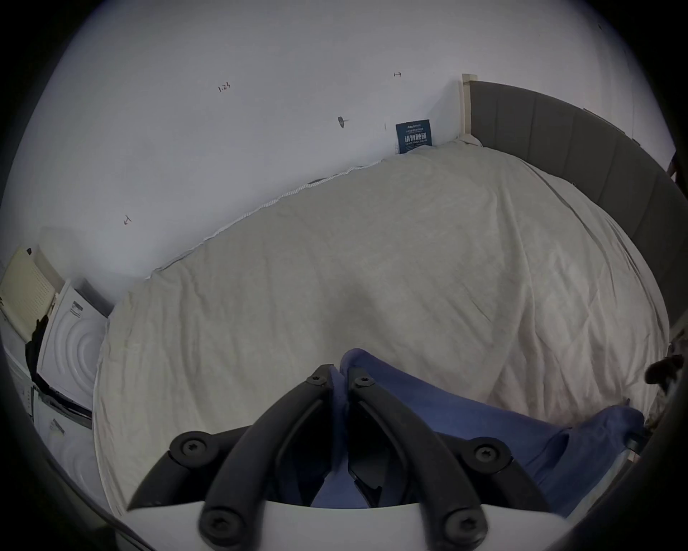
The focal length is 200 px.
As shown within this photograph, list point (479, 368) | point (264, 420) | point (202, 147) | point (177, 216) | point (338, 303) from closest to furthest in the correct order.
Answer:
point (264, 420) → point (479, 368) → point (338, 303) → point (202, 147) → point (177, 216)

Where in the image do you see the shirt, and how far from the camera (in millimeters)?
[342, 407], 85 millimeters

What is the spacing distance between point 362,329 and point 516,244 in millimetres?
334

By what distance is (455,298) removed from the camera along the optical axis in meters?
0.279

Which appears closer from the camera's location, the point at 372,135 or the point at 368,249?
the point at 368,249

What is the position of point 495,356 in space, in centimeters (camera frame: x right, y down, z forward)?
(20.2, 10.7, 21.1)

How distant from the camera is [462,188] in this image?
17.64 inches

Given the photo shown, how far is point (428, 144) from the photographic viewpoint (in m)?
0.746

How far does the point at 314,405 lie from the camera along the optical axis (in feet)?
0.230

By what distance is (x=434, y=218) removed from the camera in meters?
0.400

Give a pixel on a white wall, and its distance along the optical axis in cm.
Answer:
[222,130], 48.9 cm

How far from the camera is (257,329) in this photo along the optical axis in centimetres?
32.9

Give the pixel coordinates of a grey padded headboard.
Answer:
[595,155]

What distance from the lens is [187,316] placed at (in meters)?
0.391

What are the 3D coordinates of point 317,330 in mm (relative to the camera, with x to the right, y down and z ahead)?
(-41, 83, 303)

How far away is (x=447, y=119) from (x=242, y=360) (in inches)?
44.63

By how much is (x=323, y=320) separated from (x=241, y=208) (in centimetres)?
63.6

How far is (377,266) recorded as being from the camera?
35.5 cm

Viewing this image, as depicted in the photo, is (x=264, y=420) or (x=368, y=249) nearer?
(x=264, y=420)

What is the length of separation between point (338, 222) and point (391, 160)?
1.311ft
